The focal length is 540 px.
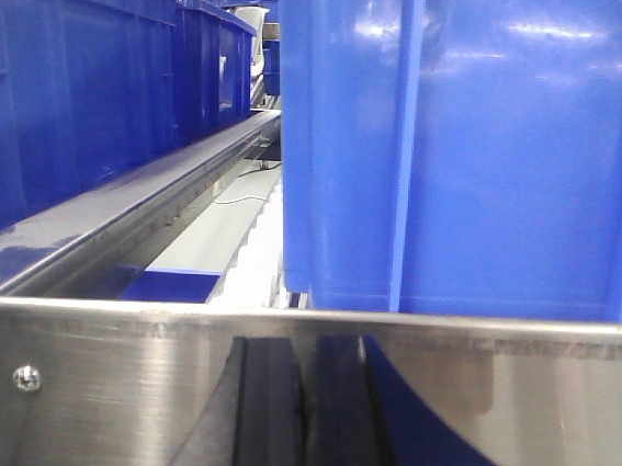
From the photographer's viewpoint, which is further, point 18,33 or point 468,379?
point 18,33

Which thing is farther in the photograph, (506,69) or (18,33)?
(18,33)

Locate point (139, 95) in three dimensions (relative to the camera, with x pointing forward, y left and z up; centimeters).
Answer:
(48.0, 15.3, 12.3)

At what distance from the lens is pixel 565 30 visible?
16.3cm

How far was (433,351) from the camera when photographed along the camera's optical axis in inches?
7.55

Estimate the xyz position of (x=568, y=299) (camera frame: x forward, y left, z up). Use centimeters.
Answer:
(19.8, -9.2, -2.4)

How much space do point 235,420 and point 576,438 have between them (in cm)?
16.2

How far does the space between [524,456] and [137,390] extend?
0.141m

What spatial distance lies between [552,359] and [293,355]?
0.127 metres

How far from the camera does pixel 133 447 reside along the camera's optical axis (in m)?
0.191

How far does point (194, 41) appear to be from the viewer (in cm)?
63.1

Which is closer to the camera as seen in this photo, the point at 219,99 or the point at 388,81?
the point at 388,81

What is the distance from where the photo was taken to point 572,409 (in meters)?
0.197

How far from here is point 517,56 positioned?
16.7 centimetres

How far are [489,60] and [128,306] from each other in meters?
0.144

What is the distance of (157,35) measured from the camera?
0.518m

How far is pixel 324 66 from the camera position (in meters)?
0.176
